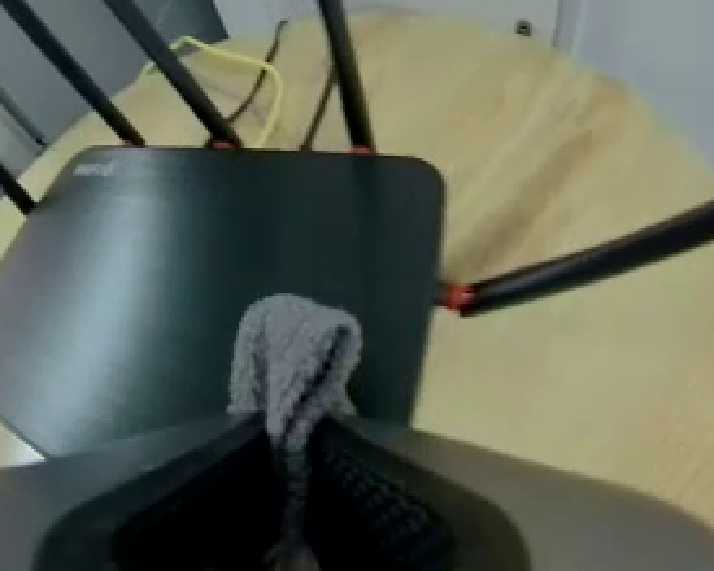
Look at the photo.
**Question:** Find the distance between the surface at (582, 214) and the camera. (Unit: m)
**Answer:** 0.196 m, roughly.

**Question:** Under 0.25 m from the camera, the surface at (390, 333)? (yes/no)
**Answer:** yes

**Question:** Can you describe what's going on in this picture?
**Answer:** A gripper holds a bunched grey cloth over a flat, dark device with several black antennas, which looks like a router. The device sits on a light wooden table with a rounded edge. A yellow cable and some dark cords lie behind it.

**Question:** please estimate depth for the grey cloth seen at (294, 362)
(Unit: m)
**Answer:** About 0.102 m.

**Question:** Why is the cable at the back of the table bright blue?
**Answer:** It isn't blue; it's yellow.

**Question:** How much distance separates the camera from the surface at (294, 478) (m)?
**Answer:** Roughly 0.108 m from the viewpoint.

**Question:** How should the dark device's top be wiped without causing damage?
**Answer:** Wipe the flat top gently with a soft, dry cloth and avoid pushing against the antennas.

